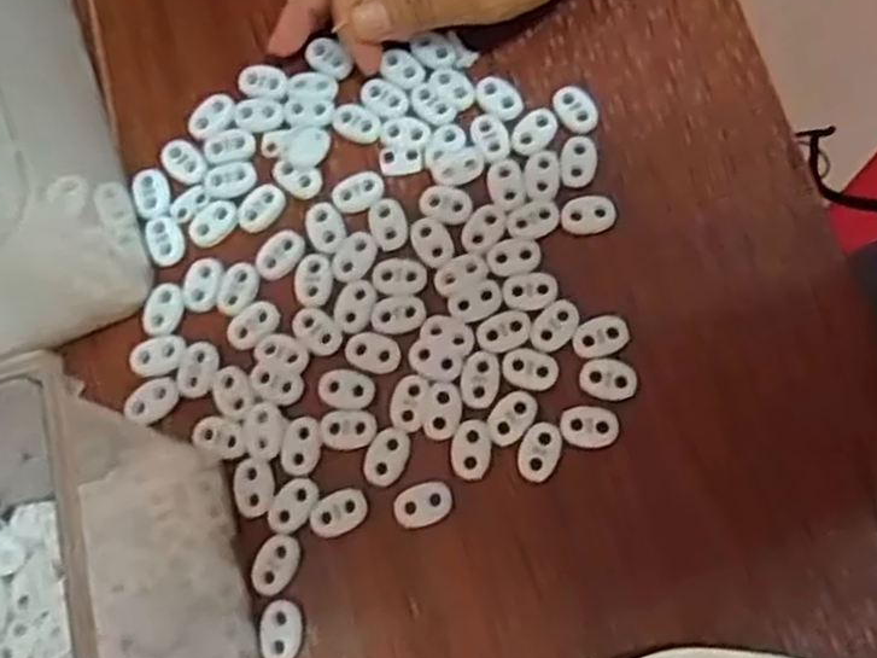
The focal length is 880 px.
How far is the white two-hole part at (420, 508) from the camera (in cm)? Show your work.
Endpoints: (393, 505), (453, 505)
Actual size ≈ 2.4 cm
Size in pixels = 453 − 393 = 60 px
Distance from the camera = focal length × actual size ÷ size in pixels = 880 × 2.4 ÷ 60 = 35.2 cm
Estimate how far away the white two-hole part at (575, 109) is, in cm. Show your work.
Endpoints: (575, 85), (575, 134)
Actual size ≈ 2.1 cm
Size in pixels = 134 − 85 = 49 px
Distance from the camera = focal length × actual size ÷ size in pixels = 880 × 2.1 ÷ 49 = 37.7 cm
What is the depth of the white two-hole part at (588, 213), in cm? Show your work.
Endpoints: (560, 215), (617, 215)
Actual size ≈ 2.4 cm
Size in pixels = 617 − 560 = 57 px
Distance from the camera = focal length × actual size ÷ size in pixels = 880 × 2.4 ÷ 57 = 37.1 cm
